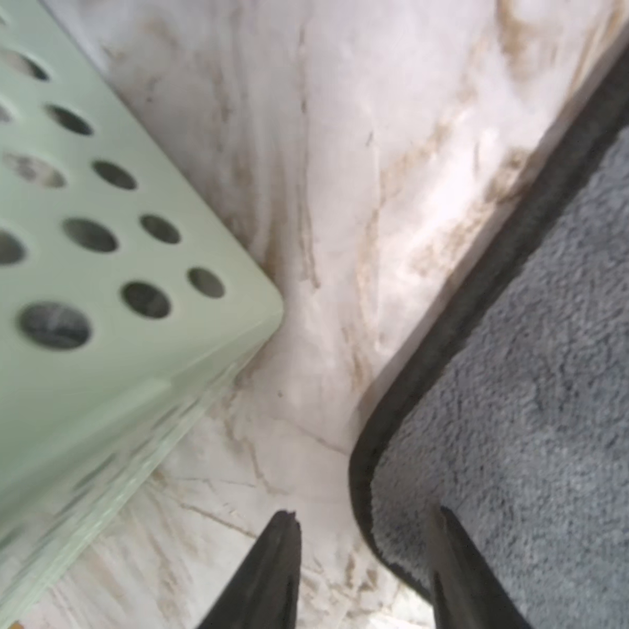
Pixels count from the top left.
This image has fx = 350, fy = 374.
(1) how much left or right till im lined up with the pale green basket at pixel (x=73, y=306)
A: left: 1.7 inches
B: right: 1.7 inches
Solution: A
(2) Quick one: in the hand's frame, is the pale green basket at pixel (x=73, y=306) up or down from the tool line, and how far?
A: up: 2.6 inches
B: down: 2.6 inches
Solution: A
